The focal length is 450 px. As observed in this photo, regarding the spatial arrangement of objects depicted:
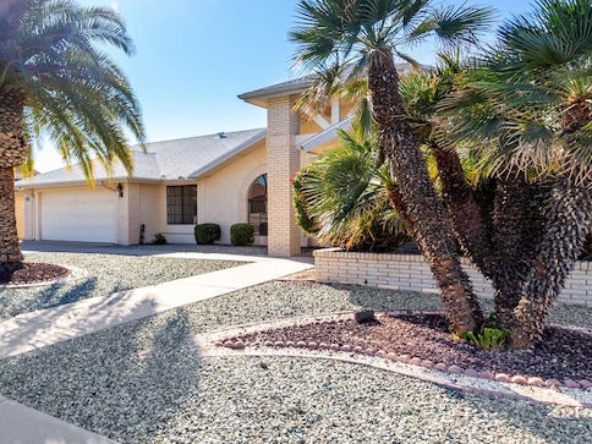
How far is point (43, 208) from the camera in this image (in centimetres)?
2498

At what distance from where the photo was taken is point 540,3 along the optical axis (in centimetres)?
465

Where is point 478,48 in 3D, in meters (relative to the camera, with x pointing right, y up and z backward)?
(2.24, 2.13, -5.37)

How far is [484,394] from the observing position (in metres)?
4.07

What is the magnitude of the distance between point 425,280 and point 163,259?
905 centimetres

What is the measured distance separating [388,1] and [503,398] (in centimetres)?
451

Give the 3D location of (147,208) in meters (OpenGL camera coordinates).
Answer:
(-6.95, 0.64, -21.66)

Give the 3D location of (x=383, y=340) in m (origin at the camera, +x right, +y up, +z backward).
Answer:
(1.11, -1.50, -5.67)

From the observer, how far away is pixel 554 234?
4.86 metres

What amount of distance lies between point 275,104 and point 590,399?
13.5m

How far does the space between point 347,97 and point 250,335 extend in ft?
13.7

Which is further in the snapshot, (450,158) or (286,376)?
(450,158)

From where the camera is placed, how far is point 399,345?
5.45 meters

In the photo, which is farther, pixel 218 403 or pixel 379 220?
pixel 379 220

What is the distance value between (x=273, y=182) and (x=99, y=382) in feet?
37.5

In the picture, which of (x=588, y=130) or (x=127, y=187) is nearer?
(x=588, y=130)

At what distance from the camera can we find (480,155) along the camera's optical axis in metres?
5.40

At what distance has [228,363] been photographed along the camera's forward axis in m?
5.07

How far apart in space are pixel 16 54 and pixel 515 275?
11.4 metres

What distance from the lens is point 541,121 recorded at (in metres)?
4.85

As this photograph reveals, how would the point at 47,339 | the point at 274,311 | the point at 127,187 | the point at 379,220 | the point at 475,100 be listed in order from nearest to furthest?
the point at 475,100, the point at 47,339, the point at 274,311, the point at 379,220, the point at 127,187

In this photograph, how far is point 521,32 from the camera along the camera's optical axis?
4672 millimetres

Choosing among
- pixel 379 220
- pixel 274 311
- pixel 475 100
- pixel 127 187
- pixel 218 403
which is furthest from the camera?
pixel 127 187
